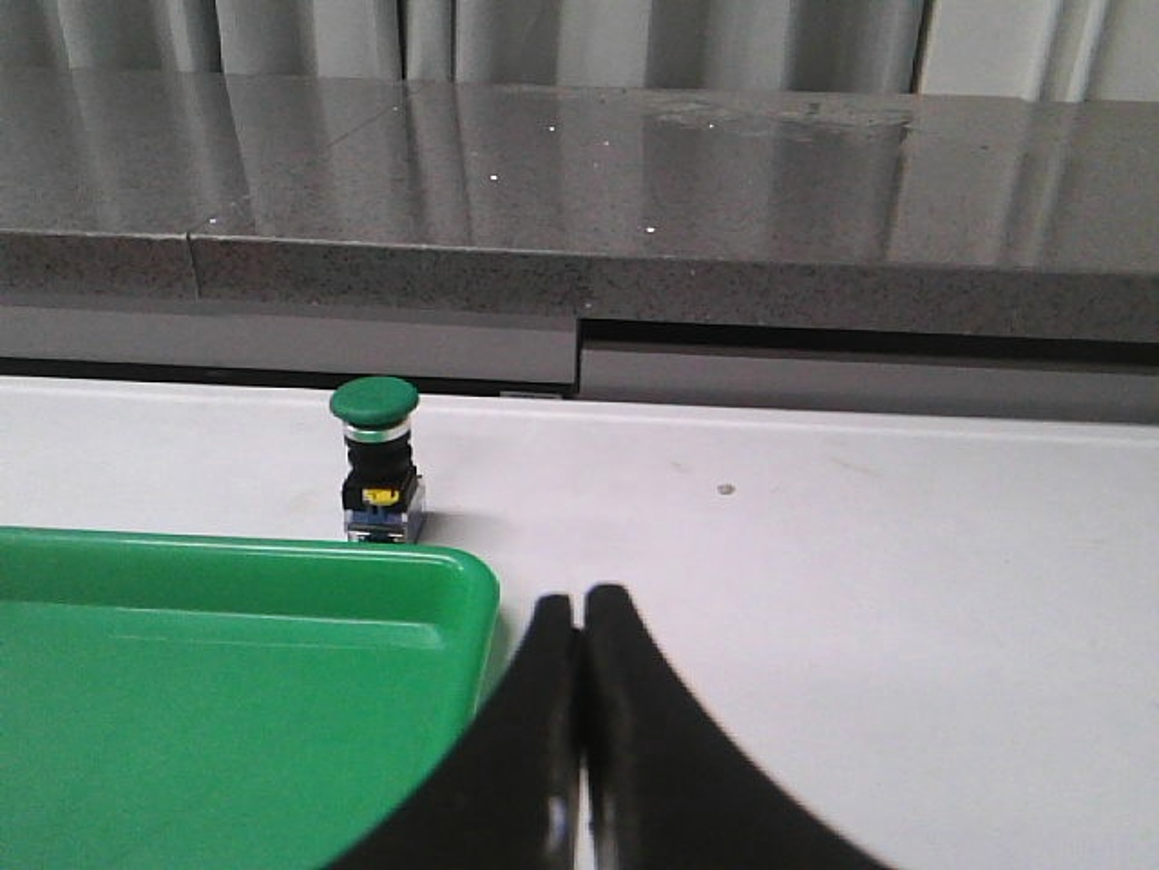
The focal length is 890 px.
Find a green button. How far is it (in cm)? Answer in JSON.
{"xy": [372, 403], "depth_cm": 38.5}
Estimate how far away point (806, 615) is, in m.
0.386
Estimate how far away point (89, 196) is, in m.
0.583
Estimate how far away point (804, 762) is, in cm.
31.9
